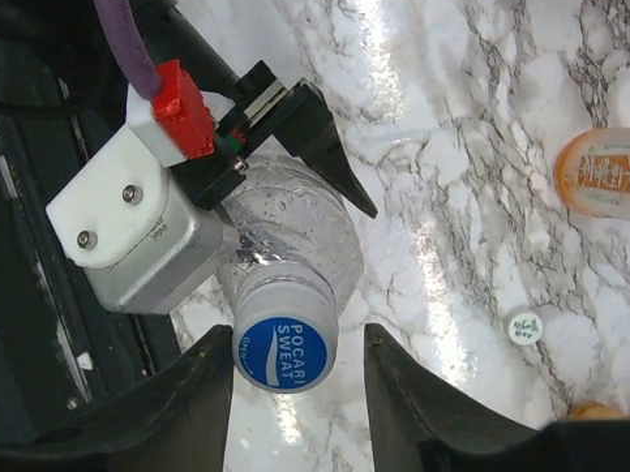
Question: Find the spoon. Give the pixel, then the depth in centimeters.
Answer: spoon not found

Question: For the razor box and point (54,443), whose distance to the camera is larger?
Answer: not in this picture

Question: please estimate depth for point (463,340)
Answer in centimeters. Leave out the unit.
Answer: 43.3

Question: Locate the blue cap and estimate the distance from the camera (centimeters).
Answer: (285,348), 13.9 cm

